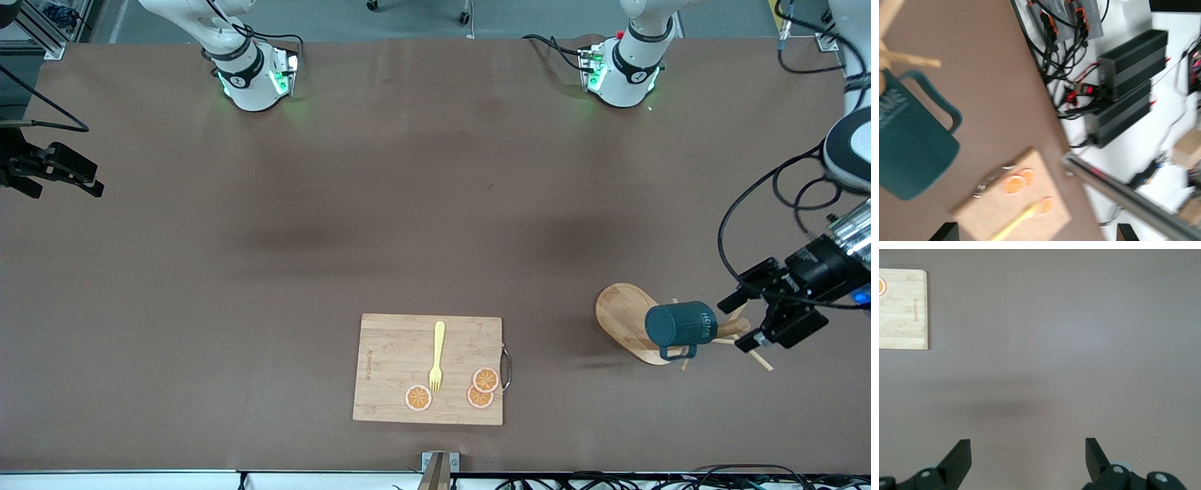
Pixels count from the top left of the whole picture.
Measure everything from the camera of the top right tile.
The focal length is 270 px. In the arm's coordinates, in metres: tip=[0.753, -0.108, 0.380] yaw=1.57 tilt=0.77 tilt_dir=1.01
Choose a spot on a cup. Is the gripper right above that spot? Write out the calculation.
Cup: at (890, 143)
Spot straight below the gripper: (897, 98)
Error right in the image ≈ -0.051 m
Error up in the image ≈ 0.043 m (as if seen from straight overhead; perspective puts the point's pixel below the landing spot)
Image right, in the arm's axes = (cos(yaw), sin(yaw)) = (cos(1.57), sin(1.57)) = (0.001, 1.000)
Image up, in the arm's axes = (-sin(yaw), cos(yaw)) = (-1.000, 0.001)
Move = error right * image right + error up * image up = -0.051 * (0.001, 1.000) + 0.043 * (-1.000, 0.001) = (-0.043, -0.051) m
Target = tip + move = (0.753, -0.108) + (-0.043, -0.051) = (0.710, -0.159) m
Length of the move = sqrt((-0.043)^2 + (-0.051)^2) = 0.067 m
Lined up (within 0.02 m)? 0.067 >= 0.02, so no
